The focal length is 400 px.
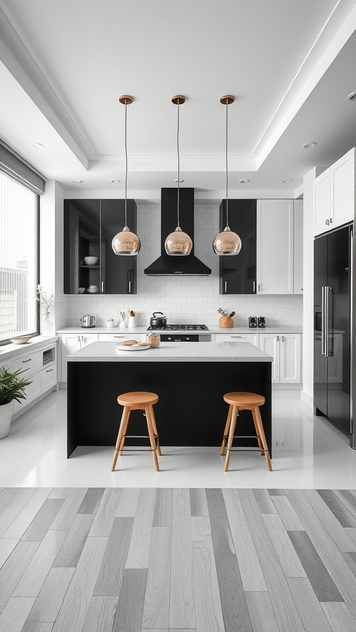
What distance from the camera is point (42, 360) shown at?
489 cm

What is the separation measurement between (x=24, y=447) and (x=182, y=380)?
4.91ft

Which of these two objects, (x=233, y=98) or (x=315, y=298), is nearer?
(x=233, y=98)

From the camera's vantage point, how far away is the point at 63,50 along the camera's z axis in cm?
292

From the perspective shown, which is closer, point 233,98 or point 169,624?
point 169,624

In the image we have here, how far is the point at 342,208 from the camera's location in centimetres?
364

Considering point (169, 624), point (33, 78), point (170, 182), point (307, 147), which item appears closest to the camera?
point (169, 624)

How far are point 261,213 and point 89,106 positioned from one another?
9.48ft

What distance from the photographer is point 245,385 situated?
11.4 feet

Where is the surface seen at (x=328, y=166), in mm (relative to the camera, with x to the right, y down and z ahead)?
(1792, -1785, 4785)

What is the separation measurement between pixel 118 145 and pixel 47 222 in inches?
59.1

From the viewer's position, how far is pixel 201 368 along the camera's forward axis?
137 inches

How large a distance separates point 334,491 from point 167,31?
326 cm

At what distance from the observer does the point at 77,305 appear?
246 inches

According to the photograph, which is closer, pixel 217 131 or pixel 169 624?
pixel 169 624

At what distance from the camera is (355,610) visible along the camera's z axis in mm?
1610

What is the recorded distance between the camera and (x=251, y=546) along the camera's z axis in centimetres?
204

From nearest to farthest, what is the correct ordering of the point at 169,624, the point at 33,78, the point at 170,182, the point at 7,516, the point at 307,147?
the point at 169,624, the point at 7,516, the point at 33,78, the point at 307,147, the point at 170,182

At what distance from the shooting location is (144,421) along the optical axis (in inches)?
138

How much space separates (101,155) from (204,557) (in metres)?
4.50

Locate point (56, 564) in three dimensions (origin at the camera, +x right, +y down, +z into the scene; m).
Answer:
(-0.57, 1.17, 1.89)

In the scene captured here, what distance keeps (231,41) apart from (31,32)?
1.37 meters

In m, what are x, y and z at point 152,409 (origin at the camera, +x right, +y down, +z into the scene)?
(-0.21, 0.78, 3.35)
